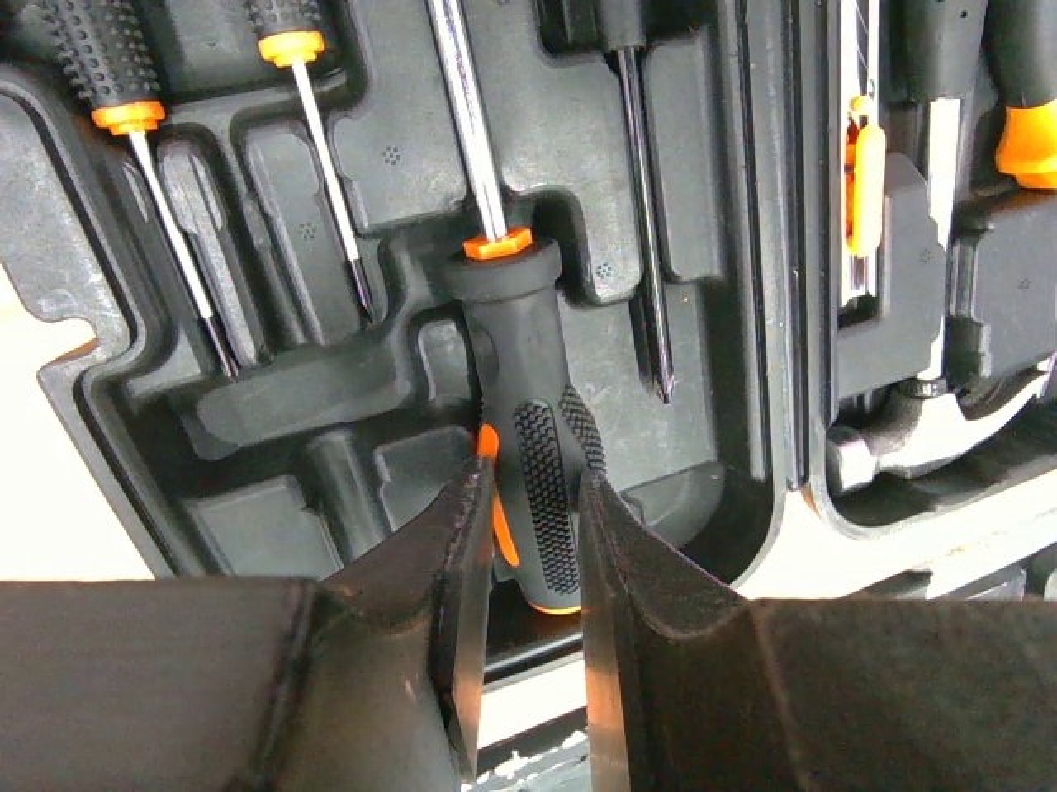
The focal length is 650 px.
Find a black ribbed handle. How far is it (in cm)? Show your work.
Pixel: (104, 56)
Edge pixels: (62, 62), (142, 36)
Apparent size = sqrt((142 - 62)^2 + (62 - 36)^2) = 84 px
Physical size: about 1.3 cm
Depth = focal length * physical size / apparent size = 650 * 1.3 / 84 = 10.1 cm
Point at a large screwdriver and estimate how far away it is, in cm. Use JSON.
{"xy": [540, 438], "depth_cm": 14.1}
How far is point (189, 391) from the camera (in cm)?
13.9
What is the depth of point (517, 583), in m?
0.175
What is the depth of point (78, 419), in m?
0.114
